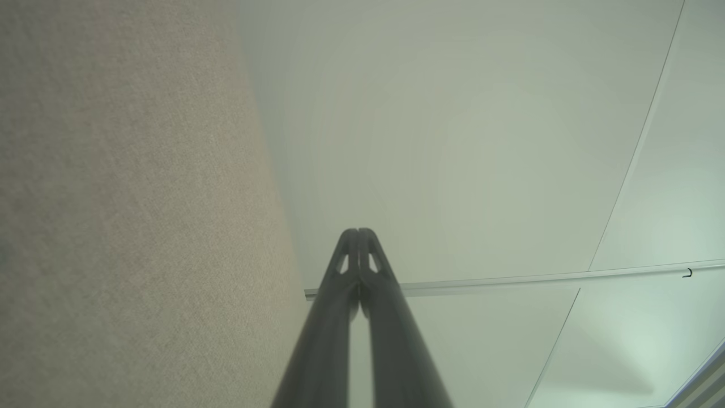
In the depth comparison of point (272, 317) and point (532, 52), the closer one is point (272, 317).
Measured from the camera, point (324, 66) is 63.9 cm away.
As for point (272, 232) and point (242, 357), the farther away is point (272, 232).
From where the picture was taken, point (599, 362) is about 111.0 cm away.
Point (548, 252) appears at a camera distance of 89.6 cm.
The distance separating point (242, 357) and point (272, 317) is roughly 8.5 cm.
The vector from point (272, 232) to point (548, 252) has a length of 89.3 cm.
